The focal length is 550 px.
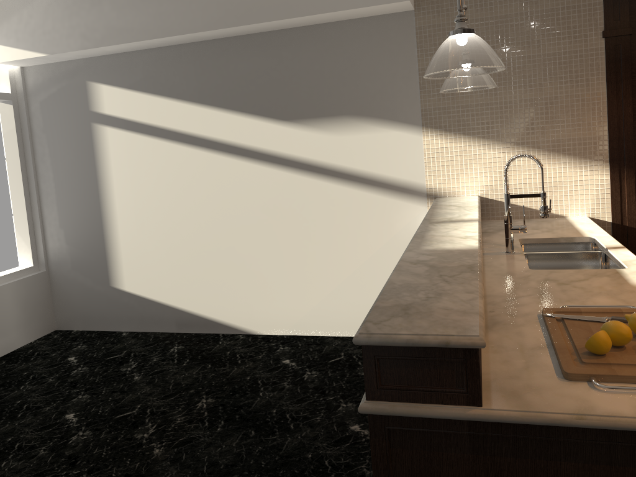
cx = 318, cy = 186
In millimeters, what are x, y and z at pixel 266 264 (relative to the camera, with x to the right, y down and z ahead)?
(-432, 647, 4571)

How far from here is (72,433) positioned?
3.22 metres

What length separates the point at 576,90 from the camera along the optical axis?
12.4ft

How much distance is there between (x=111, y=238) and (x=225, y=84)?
5.84ft

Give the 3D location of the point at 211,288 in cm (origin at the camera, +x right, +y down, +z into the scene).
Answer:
(-92, 88, 473)

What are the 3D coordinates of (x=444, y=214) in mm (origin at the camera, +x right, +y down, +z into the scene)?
(754, 166, 3269)

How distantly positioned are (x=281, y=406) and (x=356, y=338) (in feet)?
7.19

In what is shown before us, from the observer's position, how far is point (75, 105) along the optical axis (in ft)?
16.2

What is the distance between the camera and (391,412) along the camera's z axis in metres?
1.39

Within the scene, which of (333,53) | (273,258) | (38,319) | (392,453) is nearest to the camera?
(392,453)

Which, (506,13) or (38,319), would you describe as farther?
(38,319)

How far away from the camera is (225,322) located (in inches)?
186

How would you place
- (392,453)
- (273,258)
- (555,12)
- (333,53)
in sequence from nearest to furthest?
(392,453), (555,12), (333,53), (273,258)

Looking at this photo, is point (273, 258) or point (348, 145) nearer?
point (348, 145)

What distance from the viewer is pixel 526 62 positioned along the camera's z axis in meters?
3.85

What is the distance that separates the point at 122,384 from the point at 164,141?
1.98 metres

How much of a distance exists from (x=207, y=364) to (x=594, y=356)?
124 inches

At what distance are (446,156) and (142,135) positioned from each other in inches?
102

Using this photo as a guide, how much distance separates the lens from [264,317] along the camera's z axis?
4623 mm

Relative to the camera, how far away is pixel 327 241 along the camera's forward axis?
14.4ft

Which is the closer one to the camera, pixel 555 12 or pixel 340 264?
pixel 555 12

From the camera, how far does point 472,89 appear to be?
324 cm

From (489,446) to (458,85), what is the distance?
2.04 metres
